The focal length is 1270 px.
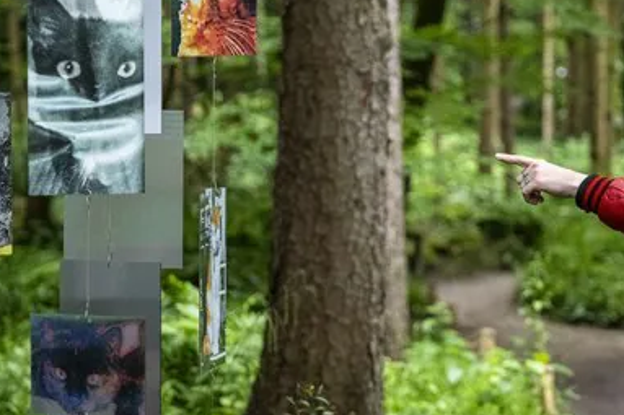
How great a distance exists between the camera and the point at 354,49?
659 centimetres

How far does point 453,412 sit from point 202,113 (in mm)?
8950

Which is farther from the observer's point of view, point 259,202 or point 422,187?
point 422,187

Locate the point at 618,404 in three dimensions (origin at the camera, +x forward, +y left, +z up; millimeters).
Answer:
(12054, -2933, -1891)

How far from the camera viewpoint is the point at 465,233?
2080 centimetres

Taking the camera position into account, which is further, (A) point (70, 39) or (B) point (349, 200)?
(B) point (349, 200)

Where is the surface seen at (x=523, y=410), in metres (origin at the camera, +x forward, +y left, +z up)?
(9.74, -1.63, -1.57)

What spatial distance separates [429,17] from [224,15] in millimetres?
14397

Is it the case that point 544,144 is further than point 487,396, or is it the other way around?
point 544,144

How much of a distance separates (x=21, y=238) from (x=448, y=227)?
23.2ft

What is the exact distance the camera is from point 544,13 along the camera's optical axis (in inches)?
1218

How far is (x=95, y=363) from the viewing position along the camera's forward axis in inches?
145

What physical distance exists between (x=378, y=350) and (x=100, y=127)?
134 inches

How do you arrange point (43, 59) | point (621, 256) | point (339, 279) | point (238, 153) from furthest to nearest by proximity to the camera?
point (621, 256), point (238, 153), point (339, 279), point (43, 59)

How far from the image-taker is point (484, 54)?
16.1m

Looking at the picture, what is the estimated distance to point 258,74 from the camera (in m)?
14.7

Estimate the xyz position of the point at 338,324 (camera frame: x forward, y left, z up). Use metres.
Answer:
(6.58, -0.14, -0.61)

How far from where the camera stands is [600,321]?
1659 centimetres

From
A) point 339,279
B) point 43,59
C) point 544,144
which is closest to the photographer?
point 43,59

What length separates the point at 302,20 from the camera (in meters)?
6.65

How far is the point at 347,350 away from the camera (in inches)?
259

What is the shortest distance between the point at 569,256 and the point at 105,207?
1553cm

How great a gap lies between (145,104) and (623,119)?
47.6 meters
